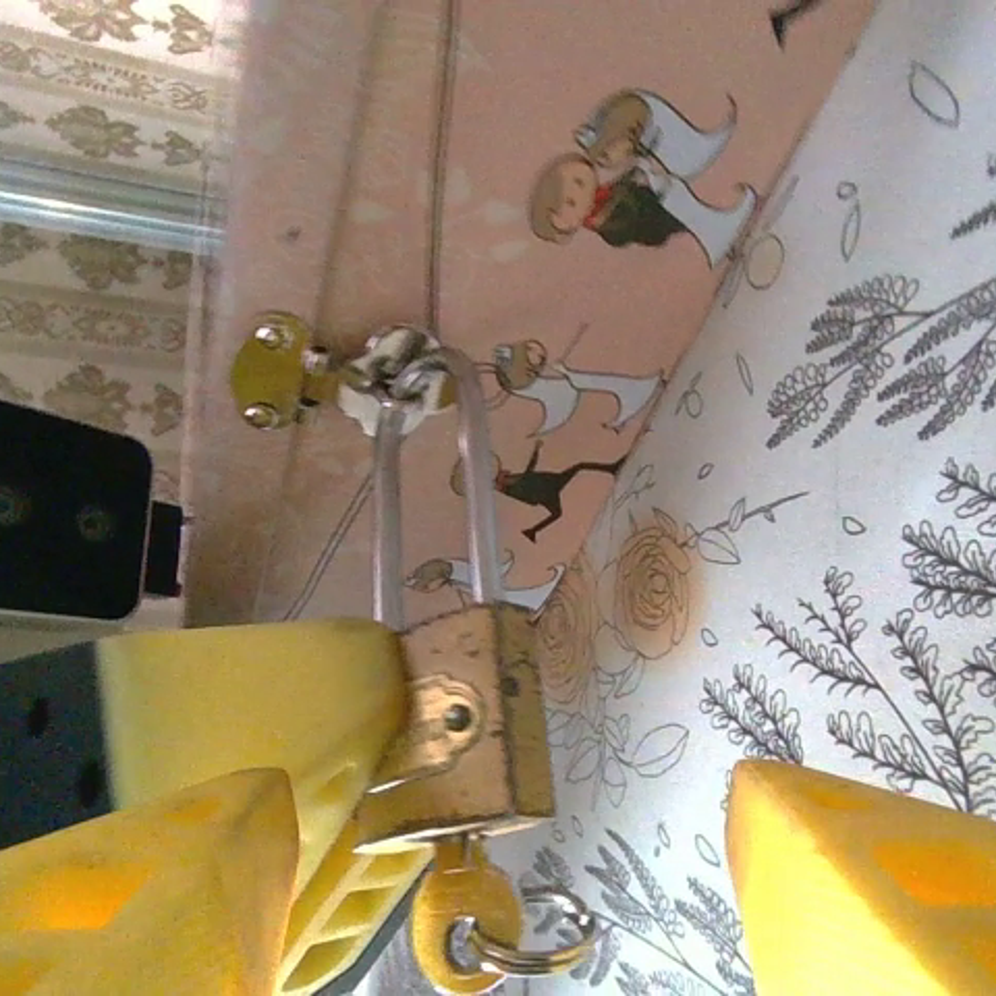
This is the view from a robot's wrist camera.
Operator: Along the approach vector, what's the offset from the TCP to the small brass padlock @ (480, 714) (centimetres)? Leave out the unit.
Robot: 0.5
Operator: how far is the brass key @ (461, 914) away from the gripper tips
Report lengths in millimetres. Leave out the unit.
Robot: 17
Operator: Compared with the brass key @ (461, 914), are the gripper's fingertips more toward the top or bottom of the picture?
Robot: top
